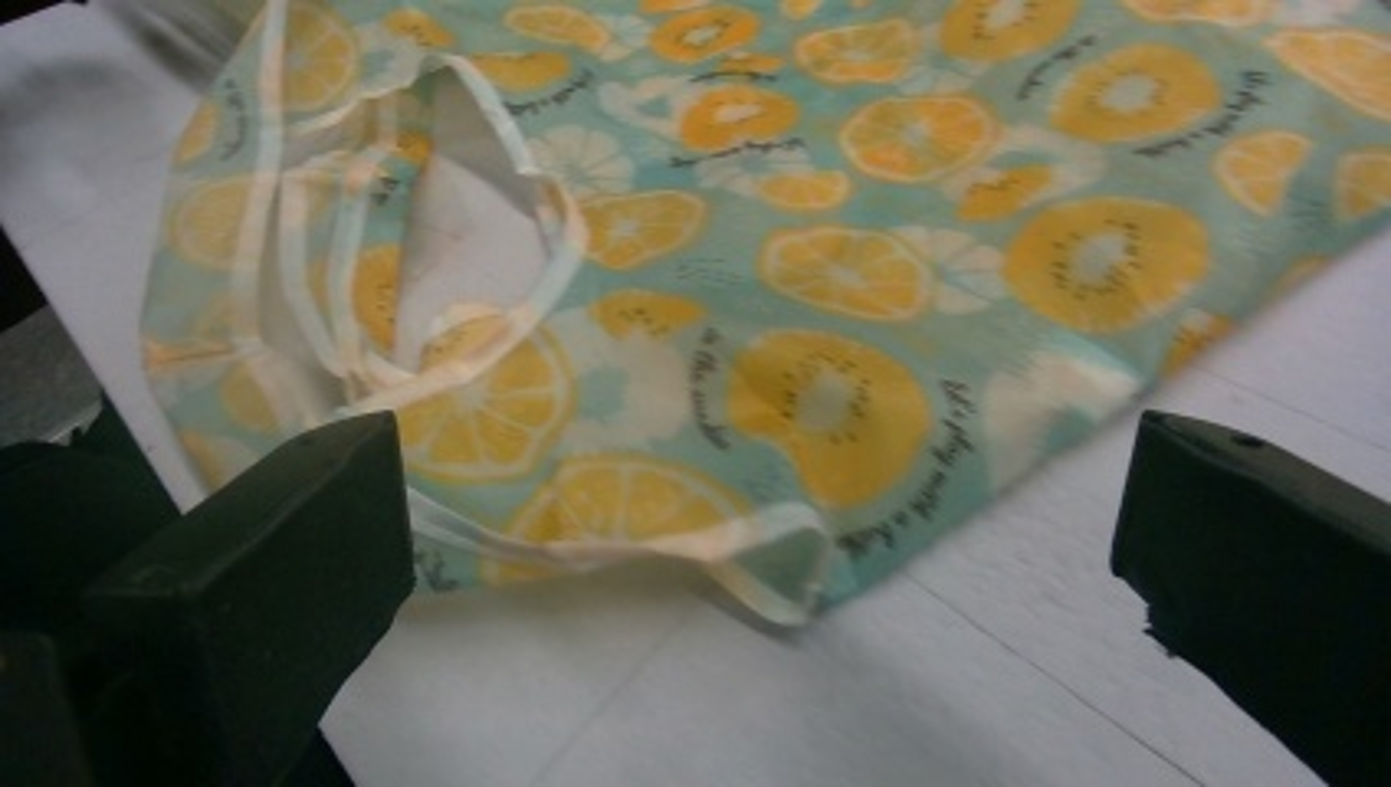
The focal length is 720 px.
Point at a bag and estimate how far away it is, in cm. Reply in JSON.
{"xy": [854, 280], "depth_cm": 20.0}
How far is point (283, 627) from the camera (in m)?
0.064
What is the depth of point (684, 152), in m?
0.260
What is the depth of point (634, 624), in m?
0.158
